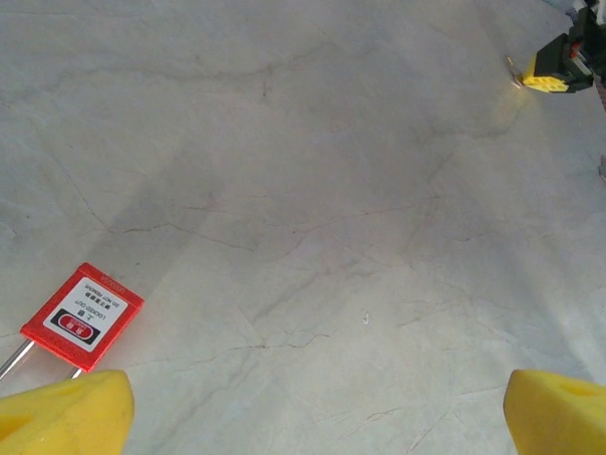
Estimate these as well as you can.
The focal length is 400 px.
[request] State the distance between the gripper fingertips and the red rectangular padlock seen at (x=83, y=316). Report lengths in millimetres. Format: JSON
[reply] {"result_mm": 163}
